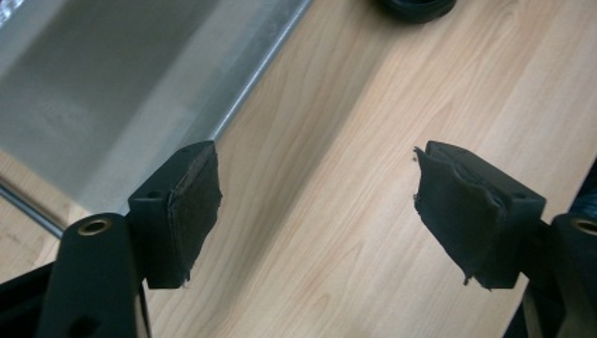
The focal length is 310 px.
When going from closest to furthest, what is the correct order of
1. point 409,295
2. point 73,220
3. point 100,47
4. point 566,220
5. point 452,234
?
point 566,220 < point 452,234 < point 409,295 < point 73,220 < point 100,47

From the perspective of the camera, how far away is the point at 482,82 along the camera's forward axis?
0.871 ft

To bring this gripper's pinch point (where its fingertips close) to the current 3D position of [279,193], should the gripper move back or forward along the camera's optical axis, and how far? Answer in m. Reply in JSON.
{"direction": "forward", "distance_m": 0.149}

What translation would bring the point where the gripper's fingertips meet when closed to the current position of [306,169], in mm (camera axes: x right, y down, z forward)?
(2, 5, 151)

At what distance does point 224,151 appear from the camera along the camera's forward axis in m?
0.265

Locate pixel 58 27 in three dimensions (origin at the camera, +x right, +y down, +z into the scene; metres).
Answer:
(-0.235, -0.139, 0.296)

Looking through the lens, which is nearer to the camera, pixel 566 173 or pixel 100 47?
pixel 566 173

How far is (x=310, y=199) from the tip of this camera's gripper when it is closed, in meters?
0.150

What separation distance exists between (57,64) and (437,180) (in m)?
0.353

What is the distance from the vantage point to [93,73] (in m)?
0.286

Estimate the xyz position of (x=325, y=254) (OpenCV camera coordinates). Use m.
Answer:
(0.022, 0.068, 0.246)

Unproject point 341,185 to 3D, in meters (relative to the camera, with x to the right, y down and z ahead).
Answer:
(0.036, 0.013, 0.255)

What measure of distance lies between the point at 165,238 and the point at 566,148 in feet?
1.026

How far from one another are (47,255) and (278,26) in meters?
0.285

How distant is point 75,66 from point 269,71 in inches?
7.36

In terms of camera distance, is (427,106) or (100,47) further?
(100,47)

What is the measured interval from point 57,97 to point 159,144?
0.114m

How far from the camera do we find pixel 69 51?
0.957 ft

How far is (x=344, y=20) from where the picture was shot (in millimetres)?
282

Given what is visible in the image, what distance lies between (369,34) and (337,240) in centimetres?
18.6

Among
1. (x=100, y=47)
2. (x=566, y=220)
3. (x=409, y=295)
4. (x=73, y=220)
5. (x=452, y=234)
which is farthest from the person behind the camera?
(x=100, y=47)

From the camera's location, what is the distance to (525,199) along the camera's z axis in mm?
70

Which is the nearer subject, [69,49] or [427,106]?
[427,106]

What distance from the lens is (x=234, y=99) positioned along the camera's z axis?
0.273 metres

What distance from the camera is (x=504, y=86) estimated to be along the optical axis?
0.264m

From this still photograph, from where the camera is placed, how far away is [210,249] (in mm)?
251

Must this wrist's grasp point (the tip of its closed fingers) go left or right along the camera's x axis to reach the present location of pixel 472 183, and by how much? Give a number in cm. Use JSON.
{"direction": "right", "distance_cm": 4.1}
